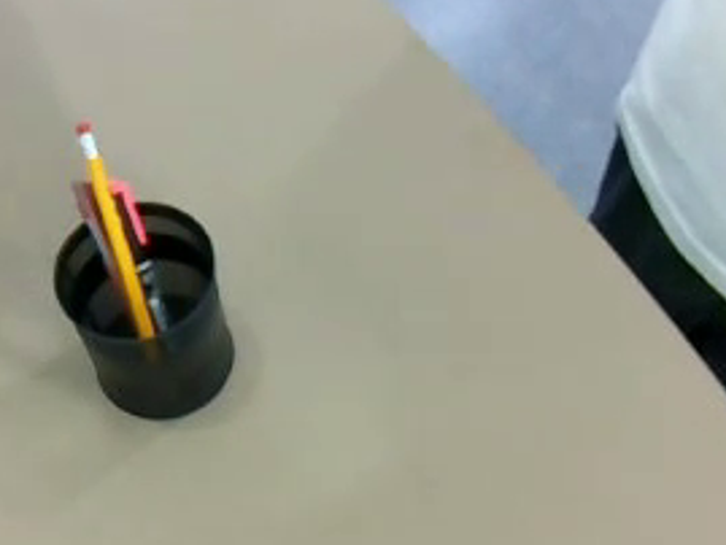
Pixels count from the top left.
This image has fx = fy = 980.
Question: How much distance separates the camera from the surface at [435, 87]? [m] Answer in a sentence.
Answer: In this image, the depth of the surface at [435, 87] is roughly 0.675 metres.

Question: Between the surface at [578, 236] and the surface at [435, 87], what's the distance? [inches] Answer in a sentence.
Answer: Between the surface at [578, 236] and the surface at [435, 87], the distance is 5.8 inches.

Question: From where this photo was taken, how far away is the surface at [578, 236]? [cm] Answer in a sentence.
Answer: The range from the camera to the surface at [578, 236] is 61.4 centimetres.

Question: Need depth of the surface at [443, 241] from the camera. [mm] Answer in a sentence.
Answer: The z-distance from the camera to the surface at [443, 241] is 608 millimetres.

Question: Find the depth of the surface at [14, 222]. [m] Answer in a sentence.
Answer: The z-distance from the camera to the surface at [14, 222] is 0.610 metres.

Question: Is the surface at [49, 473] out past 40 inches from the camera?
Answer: nope

